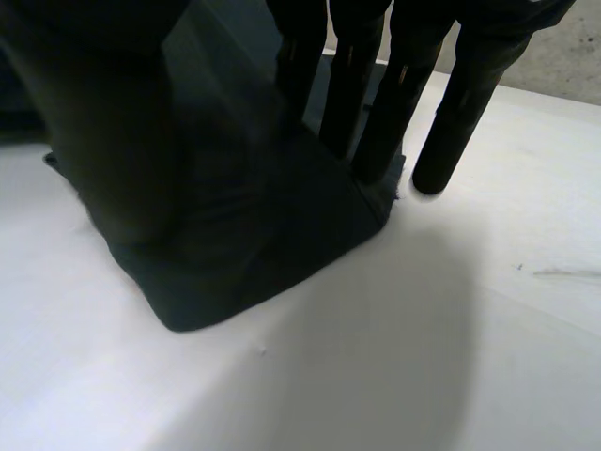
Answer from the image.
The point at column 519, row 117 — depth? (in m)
0.382 m
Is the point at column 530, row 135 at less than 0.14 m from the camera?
no
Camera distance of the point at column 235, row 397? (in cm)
12.8 cm
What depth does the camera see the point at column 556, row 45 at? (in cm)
51.9 cm
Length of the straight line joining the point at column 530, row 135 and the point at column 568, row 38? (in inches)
12.1 in
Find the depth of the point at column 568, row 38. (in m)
0.509 m
